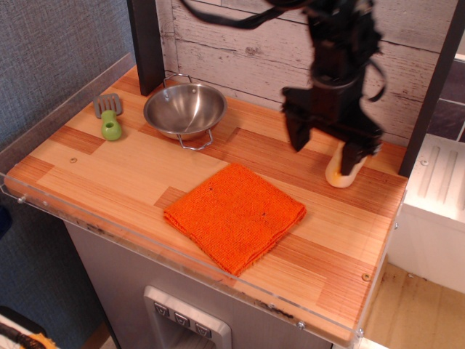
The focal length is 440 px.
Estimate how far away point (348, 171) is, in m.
0.425
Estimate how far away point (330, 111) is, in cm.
38.9
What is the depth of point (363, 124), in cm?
38.9
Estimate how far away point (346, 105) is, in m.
0.394
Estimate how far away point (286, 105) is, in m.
0.438
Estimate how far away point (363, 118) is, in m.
0.394
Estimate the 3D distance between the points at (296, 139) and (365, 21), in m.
0.155
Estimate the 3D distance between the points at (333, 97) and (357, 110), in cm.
3.9
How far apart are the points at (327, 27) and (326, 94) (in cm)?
5.5
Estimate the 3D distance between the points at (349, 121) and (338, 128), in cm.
2.1
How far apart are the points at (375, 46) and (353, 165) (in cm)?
11.2
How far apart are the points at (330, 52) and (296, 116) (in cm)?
9.4
